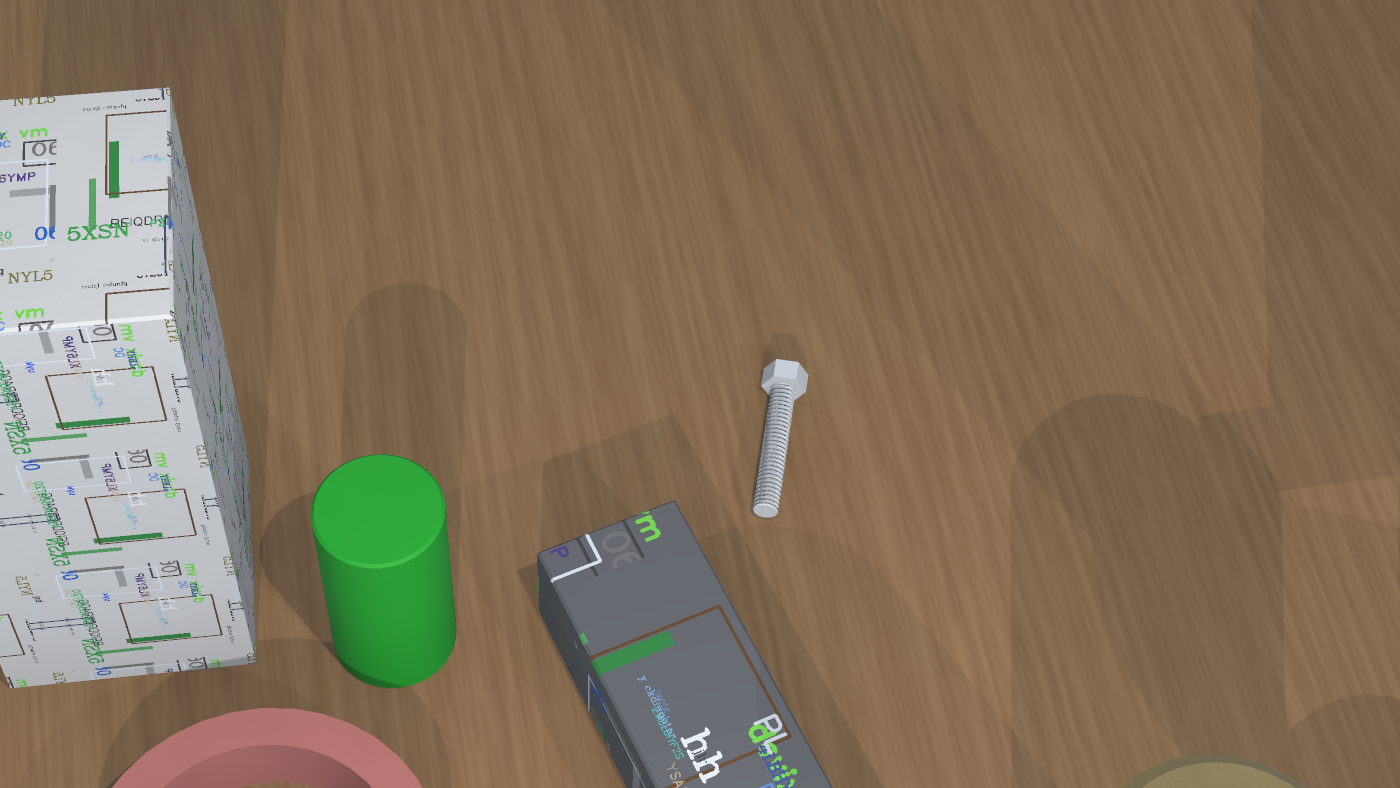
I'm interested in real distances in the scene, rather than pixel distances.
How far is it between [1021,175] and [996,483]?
12.7 cm

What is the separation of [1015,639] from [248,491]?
0.238 meters

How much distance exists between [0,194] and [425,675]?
0.659ft

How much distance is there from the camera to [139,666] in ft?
2.330

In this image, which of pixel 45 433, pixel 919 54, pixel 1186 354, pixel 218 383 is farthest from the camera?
pixel 919 54

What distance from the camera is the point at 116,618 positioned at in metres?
0.686

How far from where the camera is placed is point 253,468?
0.757 metres

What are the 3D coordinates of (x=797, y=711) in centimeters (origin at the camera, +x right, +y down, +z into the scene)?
(2.9, 9.4, 71.7)

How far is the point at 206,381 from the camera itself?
0.642 metres

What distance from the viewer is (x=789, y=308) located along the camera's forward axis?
0.800m

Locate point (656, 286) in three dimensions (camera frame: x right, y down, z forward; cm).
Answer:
(-1.4, -3.6, 80.3)

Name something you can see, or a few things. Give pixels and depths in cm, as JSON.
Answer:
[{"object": "box", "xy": [113, 404], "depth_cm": 60.0}]

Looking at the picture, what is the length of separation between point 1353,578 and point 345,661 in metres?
0.309

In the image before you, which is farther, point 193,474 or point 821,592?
point 821,592

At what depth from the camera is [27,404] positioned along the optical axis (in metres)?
0.596

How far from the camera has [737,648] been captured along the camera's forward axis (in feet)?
2.256

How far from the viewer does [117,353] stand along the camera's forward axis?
58.3 centimetres

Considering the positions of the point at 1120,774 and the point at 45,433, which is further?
the point at 1120,774
